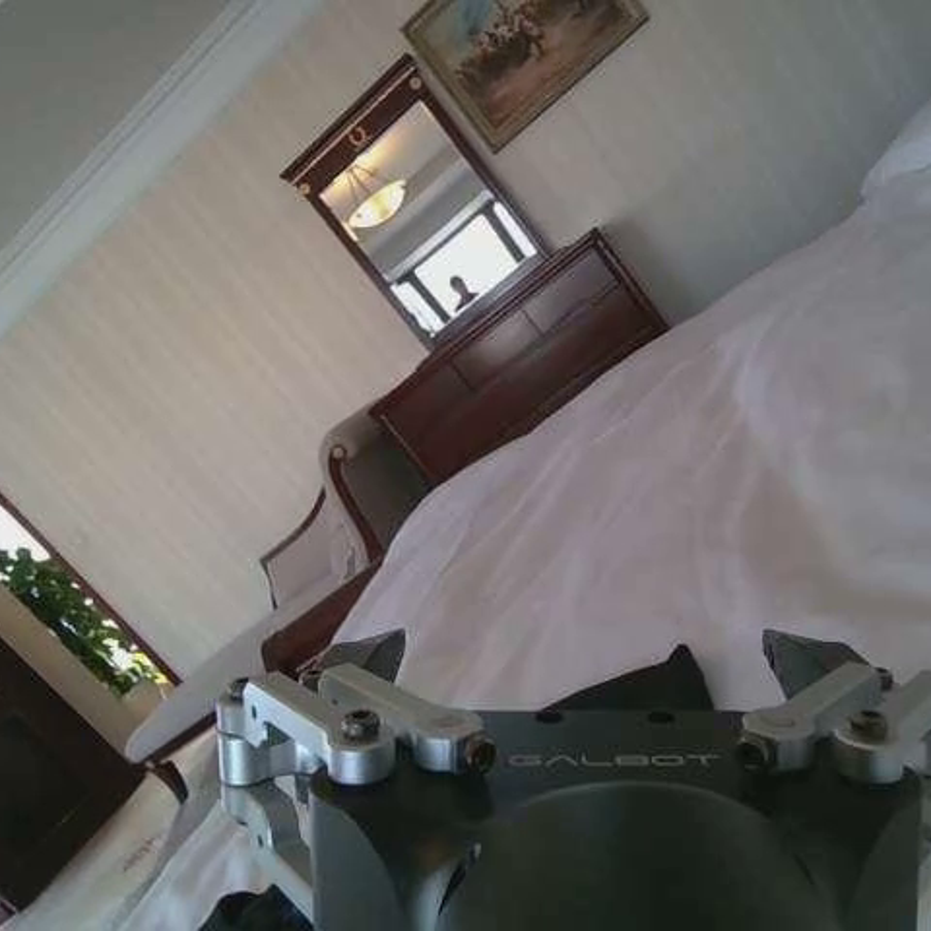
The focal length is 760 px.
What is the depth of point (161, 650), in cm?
413.5
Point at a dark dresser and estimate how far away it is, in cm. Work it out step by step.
Pixel: (578, 315)
Edges: (401, 444), (631, 276)
Apparent size = √((631 − 401)² + (444 − 276)²) = 285 px
Actual size ≈ 113.0 cm
Distance from the camera = focal length × actual size ÷ apparent size = 760 × 113.0 ÷ 285 = 301.3 cm
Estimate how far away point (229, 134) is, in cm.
326.5
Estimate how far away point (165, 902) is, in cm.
60.0
